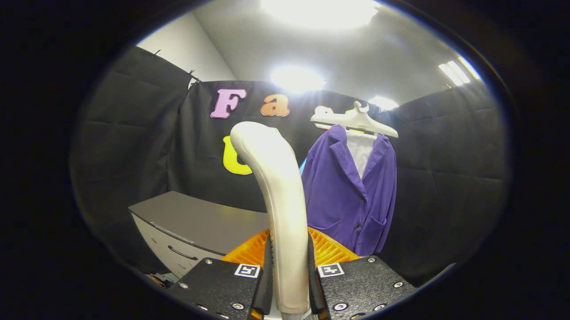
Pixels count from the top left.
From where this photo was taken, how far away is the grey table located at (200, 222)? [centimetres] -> 50.4 centimetres, roughly.
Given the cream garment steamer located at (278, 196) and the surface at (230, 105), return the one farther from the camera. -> The farther one is the surface at (230, 105).
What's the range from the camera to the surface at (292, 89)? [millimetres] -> I'd estimate 1083 millimetres.
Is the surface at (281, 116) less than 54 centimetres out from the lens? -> no
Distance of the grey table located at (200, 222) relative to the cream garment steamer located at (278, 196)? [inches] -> I'd say 23.8 inches.
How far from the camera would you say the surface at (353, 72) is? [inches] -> About 77.5 inches from the camera.
